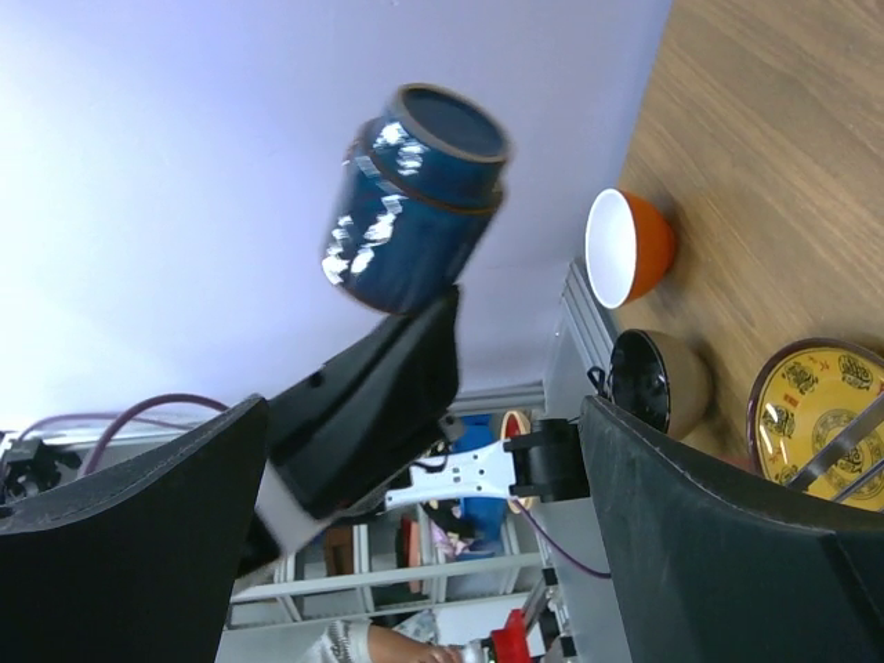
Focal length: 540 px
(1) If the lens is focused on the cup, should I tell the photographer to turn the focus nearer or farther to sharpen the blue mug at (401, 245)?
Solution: nearer
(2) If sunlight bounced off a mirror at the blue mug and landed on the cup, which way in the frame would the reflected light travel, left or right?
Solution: right
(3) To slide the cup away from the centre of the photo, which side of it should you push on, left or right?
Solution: left
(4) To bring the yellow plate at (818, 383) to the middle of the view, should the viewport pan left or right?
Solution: right
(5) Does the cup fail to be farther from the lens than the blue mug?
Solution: no
